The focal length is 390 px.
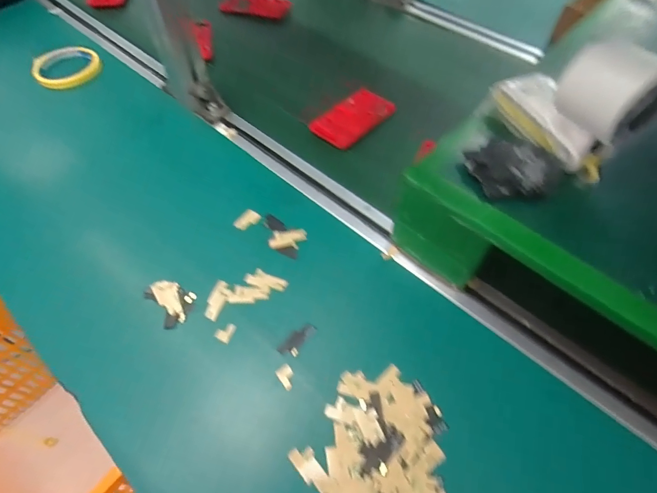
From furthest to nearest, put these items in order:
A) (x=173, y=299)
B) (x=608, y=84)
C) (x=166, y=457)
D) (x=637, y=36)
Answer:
(x=637, y=36) > (x=173, y=299) > (x=166, y=457) > (x=608, y=84)

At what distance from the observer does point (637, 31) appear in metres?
0.50

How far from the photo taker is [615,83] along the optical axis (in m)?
0.27

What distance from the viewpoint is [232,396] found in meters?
0.35

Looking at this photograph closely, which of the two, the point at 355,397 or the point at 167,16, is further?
the point at 167,16

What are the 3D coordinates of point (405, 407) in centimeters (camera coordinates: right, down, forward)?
(6.6, 13.7, 33.1)

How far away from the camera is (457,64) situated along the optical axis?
0.71 metres

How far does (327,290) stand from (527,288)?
0.22 meters

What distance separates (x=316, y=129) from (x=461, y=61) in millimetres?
367

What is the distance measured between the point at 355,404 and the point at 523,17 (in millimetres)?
704

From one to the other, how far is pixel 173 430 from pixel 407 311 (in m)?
0.24

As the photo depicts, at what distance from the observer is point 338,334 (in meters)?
0.39

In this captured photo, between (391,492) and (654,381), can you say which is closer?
(391,492)

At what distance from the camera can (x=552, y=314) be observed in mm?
399

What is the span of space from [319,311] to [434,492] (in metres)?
0.18

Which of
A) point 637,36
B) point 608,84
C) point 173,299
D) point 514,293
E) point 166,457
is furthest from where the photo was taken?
point 637,36

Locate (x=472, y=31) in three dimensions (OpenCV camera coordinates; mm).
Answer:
(256, -382, 690)

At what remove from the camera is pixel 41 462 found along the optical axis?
2.918 feet

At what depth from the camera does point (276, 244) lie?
421 mm

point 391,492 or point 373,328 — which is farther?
point 373,328

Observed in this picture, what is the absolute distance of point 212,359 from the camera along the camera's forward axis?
0.36 m

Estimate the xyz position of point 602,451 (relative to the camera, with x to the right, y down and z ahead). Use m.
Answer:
(0.220, 0.165, 0.313)

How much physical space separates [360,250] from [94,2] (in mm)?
686
